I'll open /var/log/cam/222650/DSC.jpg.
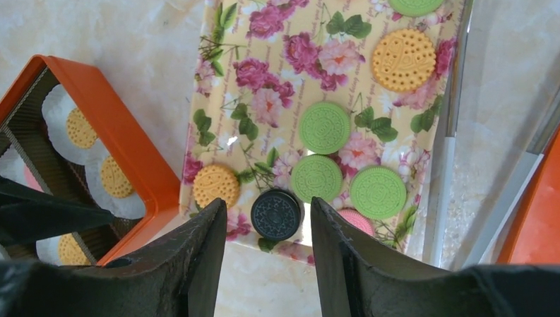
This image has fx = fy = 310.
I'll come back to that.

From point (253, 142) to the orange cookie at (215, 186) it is 56 millimeters.
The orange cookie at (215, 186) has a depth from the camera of 293 millimeters.
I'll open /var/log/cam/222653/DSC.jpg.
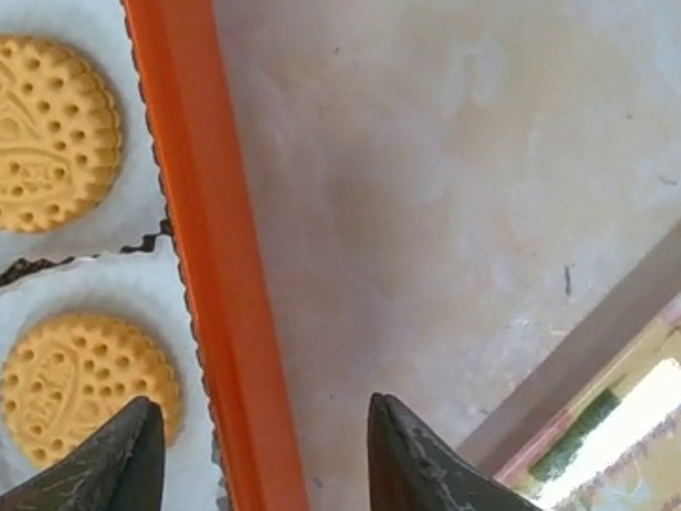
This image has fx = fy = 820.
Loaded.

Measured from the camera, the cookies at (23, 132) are 194 millimeters away.
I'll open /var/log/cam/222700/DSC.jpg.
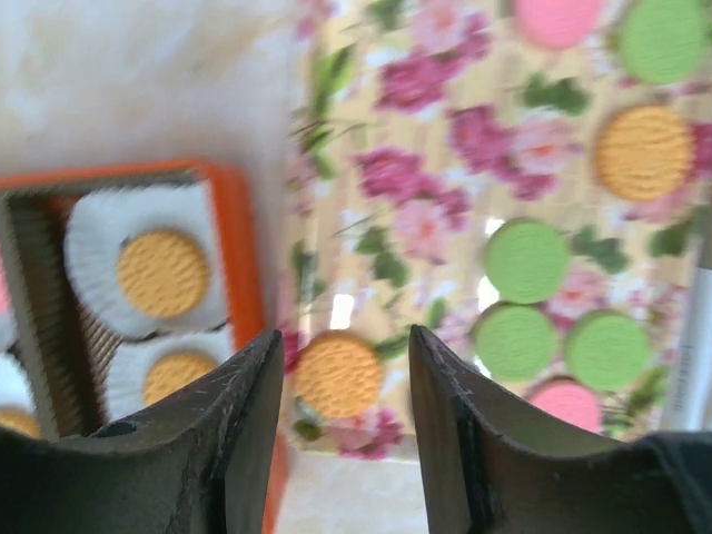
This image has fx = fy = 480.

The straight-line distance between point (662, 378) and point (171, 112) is 310 millimeters.
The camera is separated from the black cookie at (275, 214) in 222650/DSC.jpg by 277 millimeters.
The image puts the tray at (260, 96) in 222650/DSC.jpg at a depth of 285 millimeters.
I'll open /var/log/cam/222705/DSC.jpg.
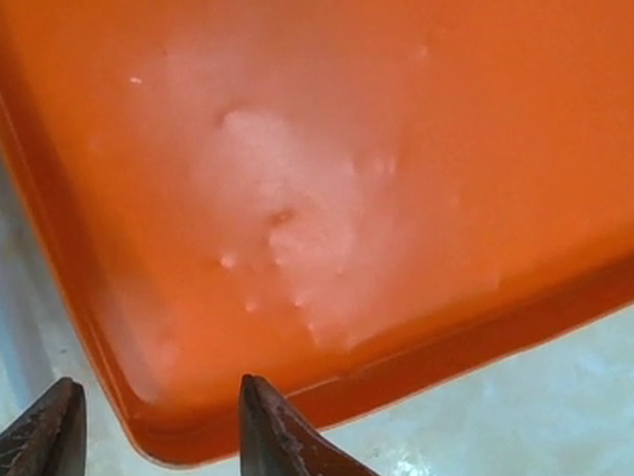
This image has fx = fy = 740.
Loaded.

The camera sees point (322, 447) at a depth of 106 millimeters.
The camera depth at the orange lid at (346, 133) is 194 millimeters.
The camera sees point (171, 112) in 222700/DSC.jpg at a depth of 257 millimeters.
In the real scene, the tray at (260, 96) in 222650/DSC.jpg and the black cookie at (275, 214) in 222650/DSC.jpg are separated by 110 millimeters, point to point.
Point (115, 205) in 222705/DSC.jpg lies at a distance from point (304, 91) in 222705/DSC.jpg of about 54 millimeters.
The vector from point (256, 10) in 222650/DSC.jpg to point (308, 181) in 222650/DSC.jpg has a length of 163 millimeters.
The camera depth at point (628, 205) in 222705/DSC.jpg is 230 millimeters.
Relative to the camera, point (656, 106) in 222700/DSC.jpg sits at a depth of 252 millimeters.
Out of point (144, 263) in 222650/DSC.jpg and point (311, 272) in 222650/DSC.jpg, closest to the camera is point (144, 263) in 222650/DSC.jpg.
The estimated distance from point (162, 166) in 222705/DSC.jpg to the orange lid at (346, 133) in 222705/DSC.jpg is 48 millimeters.
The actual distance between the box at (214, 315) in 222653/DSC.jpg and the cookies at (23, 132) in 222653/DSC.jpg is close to 75 millimeters.
